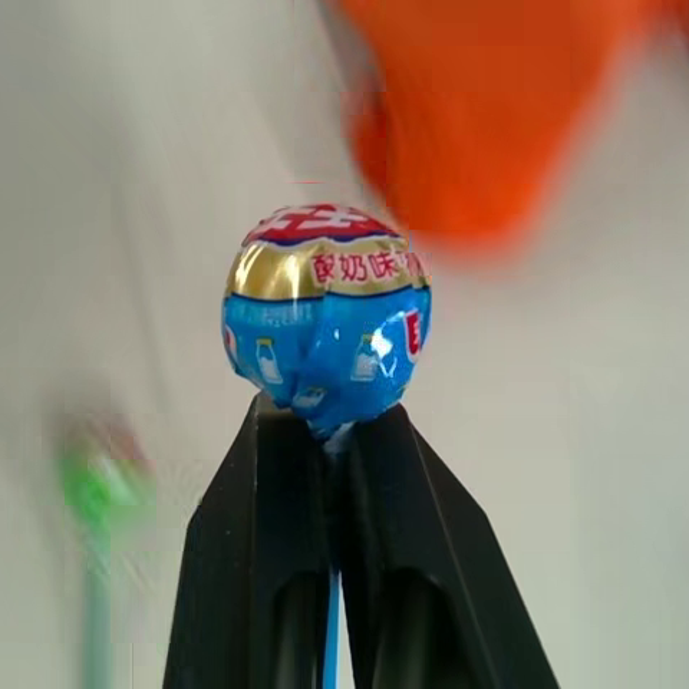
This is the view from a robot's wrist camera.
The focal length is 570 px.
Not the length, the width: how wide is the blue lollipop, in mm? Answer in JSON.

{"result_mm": 29}

